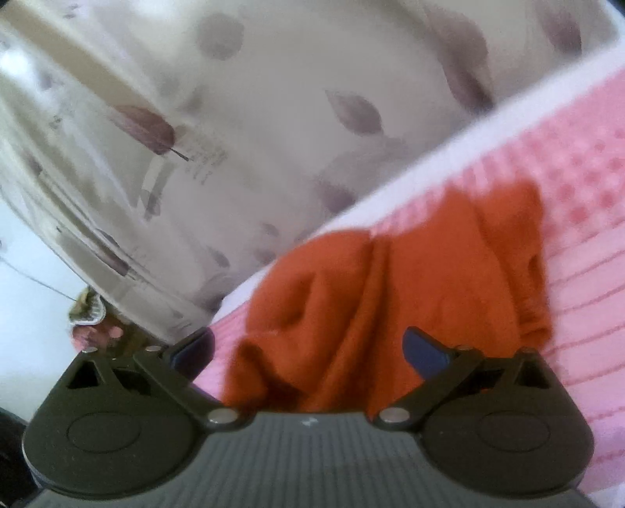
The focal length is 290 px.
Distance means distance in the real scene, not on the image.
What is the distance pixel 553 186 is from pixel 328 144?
0.315m

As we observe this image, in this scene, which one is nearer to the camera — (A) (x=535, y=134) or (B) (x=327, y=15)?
(A) (x=535, y=134)

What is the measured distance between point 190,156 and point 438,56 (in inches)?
15.79

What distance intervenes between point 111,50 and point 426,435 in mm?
640

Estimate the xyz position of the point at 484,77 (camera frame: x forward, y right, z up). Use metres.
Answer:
(0.238, 0.197, 0.210)

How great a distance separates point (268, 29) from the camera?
0.286 m

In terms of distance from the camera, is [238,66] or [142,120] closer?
[238,66]

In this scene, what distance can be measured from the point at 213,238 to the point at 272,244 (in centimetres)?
16.1

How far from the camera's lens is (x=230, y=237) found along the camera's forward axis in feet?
2.070

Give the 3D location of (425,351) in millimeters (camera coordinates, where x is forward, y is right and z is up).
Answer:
(101, 43, -33)

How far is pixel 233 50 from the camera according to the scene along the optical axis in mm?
318

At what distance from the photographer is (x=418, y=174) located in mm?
344

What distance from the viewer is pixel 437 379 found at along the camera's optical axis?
0.236 feet

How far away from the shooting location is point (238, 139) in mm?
433

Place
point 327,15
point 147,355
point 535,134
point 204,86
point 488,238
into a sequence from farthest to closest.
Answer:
point 204,86, point 327,15, point 535,134, point 488,238, point 147,355

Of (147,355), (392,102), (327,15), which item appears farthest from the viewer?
(392,102)

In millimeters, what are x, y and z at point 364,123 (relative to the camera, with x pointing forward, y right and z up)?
(361, 72, 190)

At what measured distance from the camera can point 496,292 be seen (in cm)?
12.8

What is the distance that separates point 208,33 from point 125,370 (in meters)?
0.437

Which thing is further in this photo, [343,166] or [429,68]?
[343,166]

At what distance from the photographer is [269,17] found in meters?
0.272

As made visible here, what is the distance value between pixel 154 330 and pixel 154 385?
47.23 inches

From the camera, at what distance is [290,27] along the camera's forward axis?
280mm
